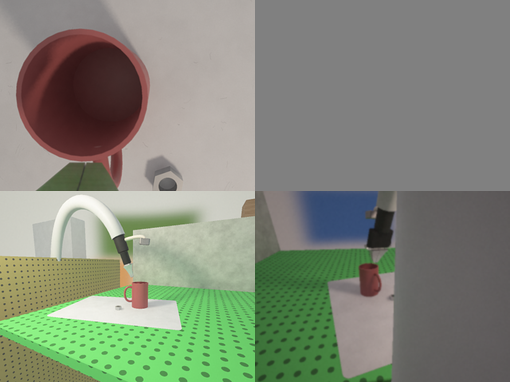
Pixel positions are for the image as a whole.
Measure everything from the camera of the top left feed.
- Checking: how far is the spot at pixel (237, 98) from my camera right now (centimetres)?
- It's 26.0 centimetres away.
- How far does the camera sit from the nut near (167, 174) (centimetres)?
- That's 25.9 centimetres.
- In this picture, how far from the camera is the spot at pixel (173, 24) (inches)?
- It's about 10.2 inches away.
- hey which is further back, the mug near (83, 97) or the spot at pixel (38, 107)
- It's the mug near (83, 97).
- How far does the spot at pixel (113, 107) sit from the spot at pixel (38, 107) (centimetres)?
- Around 9.5 centimetres, point to point.
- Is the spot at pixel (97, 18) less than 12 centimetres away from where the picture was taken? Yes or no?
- No.
